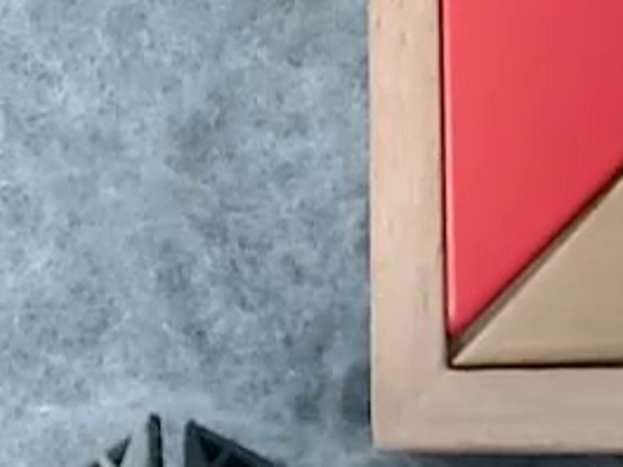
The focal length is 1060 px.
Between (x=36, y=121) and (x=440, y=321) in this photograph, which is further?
(x=36, y=121)

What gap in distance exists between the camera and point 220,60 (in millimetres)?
162

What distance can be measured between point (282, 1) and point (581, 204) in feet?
0.184

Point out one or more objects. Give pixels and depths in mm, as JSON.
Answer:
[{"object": "tray", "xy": [399, 104], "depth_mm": 146}]

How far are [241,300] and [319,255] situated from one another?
1.3 cm

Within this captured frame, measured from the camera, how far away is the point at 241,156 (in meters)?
0.158

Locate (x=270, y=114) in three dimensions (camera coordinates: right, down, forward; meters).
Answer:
(-0.006, -0.017, 0.159)

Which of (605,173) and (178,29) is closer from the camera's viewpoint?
(605,173)

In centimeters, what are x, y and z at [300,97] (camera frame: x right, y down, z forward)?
(-0.2, -2.0, 15.9)

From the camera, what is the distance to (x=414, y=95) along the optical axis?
14.6cm

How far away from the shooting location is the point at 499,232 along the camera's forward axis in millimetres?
138

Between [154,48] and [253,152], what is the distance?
0.023 m

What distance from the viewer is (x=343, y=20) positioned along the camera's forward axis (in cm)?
16.1

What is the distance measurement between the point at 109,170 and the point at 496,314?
6.2 cm

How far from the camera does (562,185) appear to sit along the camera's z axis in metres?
0.139

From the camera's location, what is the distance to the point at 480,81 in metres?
0.144

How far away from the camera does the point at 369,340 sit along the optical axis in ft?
0.484
